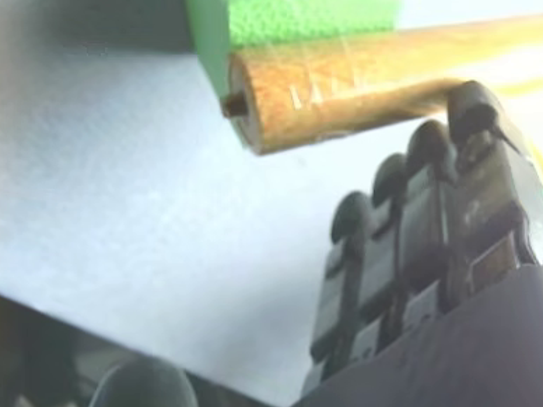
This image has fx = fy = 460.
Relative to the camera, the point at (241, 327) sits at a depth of 36.3 cm.
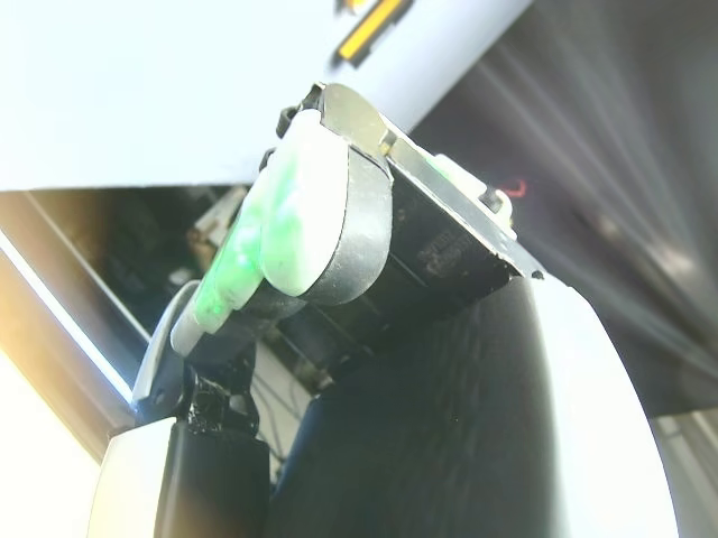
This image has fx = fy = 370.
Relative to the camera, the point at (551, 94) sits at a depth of 68.4 cm.
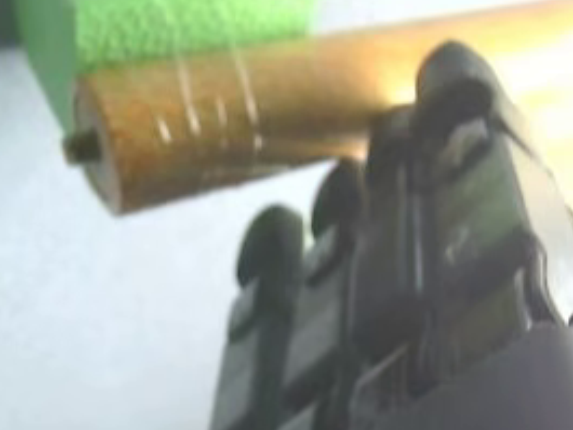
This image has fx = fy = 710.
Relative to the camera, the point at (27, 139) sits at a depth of 23.4 cm.
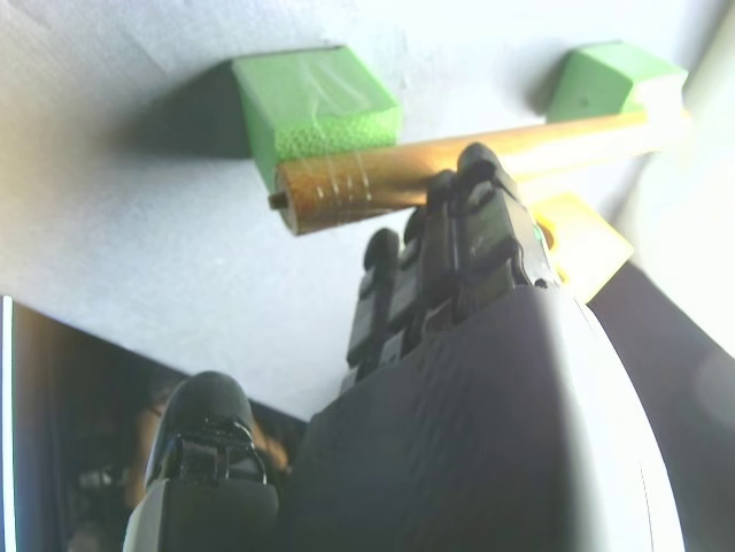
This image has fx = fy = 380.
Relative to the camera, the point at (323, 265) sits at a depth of 30.1 cm.
